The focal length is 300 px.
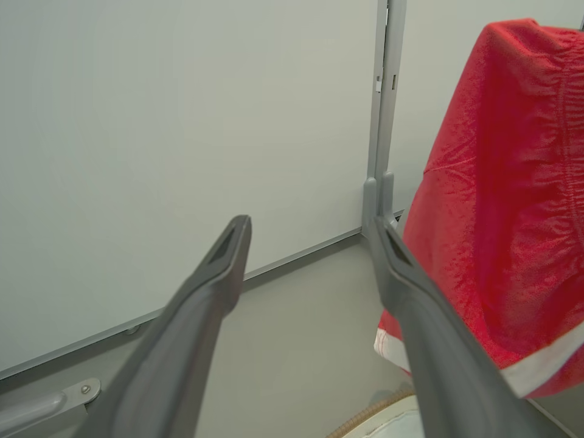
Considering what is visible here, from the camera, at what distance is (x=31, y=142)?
0.415 metres

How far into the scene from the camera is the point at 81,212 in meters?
0.489

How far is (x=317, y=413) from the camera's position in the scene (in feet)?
1.699

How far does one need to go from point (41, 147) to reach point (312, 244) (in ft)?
1.919

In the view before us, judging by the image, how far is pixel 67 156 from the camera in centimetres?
44.5

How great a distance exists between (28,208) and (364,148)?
676mm

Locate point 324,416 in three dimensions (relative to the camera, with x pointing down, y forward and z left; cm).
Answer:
(34.0, 51.4, -5.7)

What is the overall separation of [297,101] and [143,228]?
0.388 meters

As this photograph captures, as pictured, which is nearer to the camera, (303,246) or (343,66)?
(343,66)

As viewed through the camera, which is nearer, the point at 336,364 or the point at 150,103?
the point at 150,103

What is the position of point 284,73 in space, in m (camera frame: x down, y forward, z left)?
(-0.279, 0.562, 0.014)

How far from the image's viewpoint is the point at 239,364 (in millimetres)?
603

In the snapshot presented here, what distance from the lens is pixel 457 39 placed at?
2.387 feet

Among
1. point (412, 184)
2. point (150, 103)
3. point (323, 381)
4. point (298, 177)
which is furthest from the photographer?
point (412, 184)

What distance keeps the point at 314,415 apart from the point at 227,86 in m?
0.594

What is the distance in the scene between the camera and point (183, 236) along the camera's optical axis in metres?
0.603

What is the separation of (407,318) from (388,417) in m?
0.418

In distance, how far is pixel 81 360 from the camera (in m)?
0.620

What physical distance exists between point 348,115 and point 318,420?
61.3cm

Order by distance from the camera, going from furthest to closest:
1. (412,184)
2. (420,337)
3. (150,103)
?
(412,184) > (150,103) > (420,337)

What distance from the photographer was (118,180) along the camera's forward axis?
49.8 centimetres

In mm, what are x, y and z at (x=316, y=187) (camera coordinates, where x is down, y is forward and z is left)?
(-78, 721, -60)
